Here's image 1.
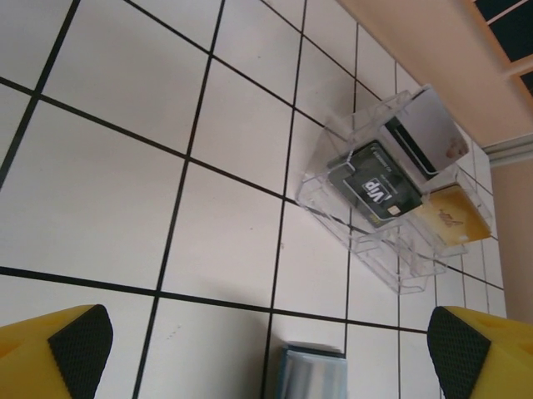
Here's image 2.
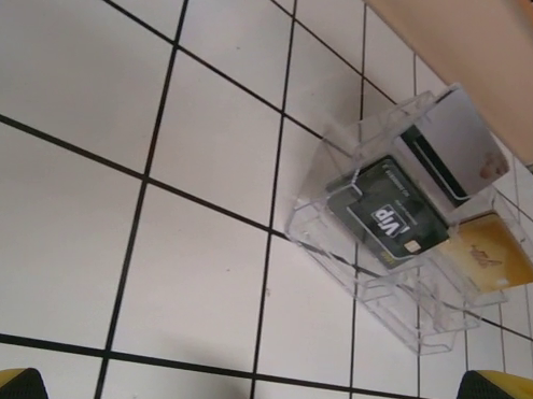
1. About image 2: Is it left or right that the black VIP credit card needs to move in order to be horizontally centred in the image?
Left.
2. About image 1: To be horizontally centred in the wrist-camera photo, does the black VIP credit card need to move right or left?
Left.
